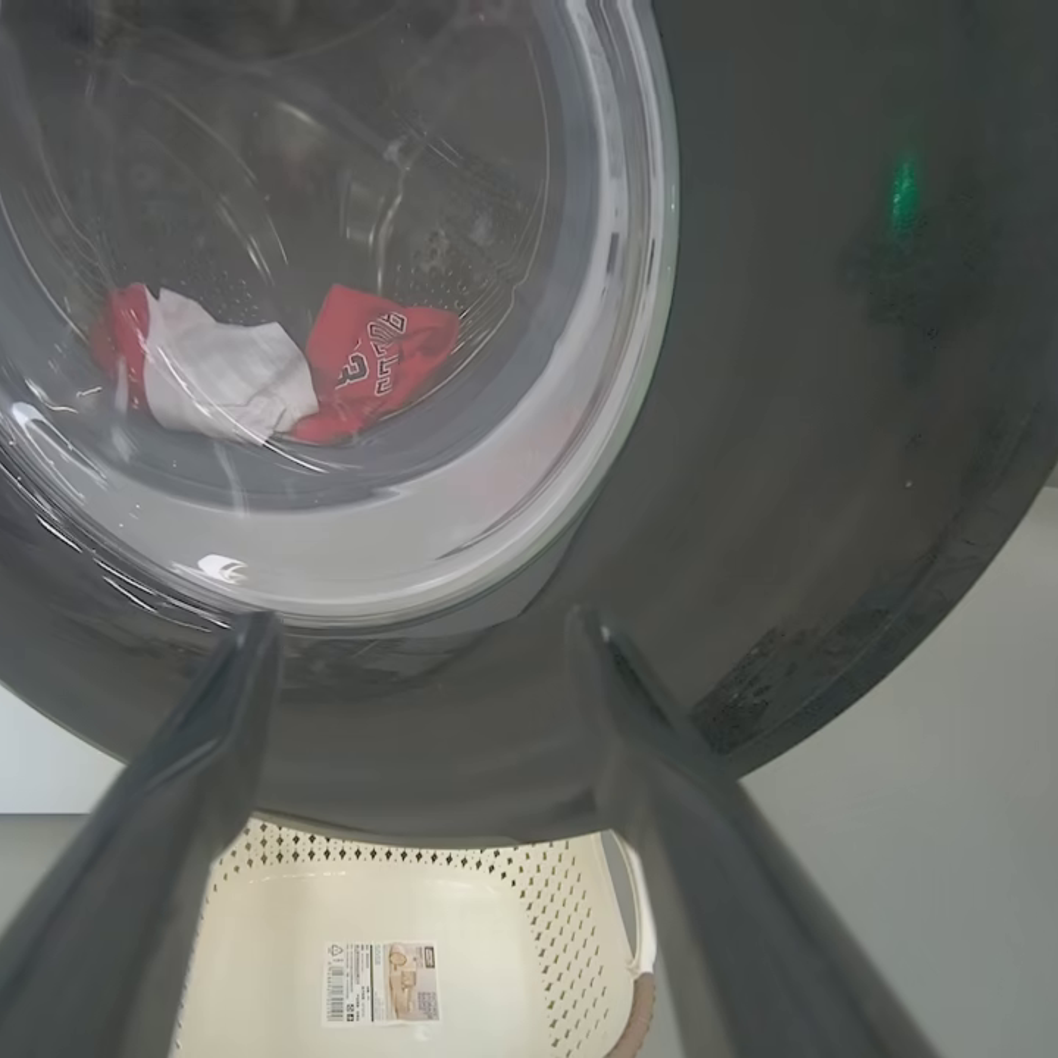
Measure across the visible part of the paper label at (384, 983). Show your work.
True span ~ 8.1 cm
Opposite edges: (325, 985), (437, 982)
Span in pixels = sqrt((437 - 325)**2 + (985 - 982)**2) = 112 px
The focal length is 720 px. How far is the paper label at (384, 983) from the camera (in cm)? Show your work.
Depth = focal length * true span / span in pixels = 720 * 8.1 / 112 = 52.1 cm
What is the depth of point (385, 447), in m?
0.439
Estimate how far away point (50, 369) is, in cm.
38.6
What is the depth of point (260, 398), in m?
0.451
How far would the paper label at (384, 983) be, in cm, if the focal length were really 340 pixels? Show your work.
Depth = focal length * true span / span in pixels = 340 * 8.1 / 112 = 24.6 cm
